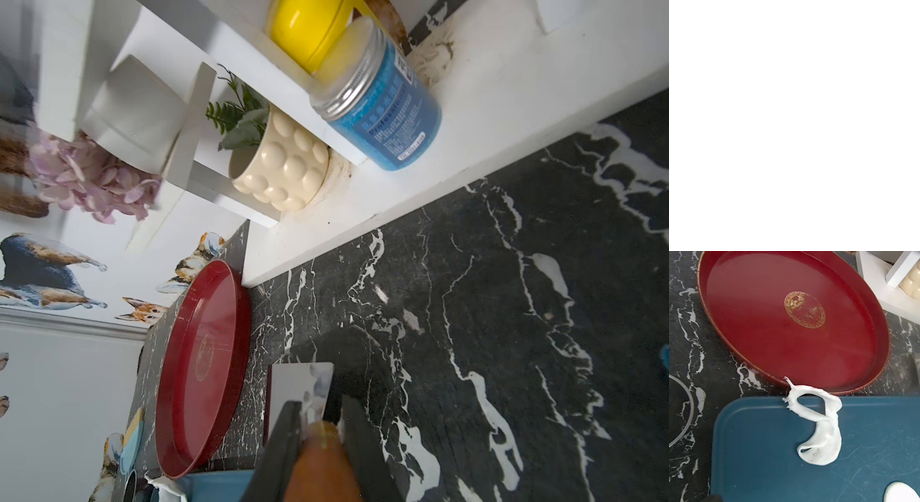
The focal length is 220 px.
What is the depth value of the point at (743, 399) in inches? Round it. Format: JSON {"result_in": 10}
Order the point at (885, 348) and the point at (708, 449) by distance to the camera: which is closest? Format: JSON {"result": "point at (708, 449)"}
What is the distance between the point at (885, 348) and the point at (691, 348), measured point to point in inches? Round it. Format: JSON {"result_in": 11}
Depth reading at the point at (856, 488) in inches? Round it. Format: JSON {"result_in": 10}
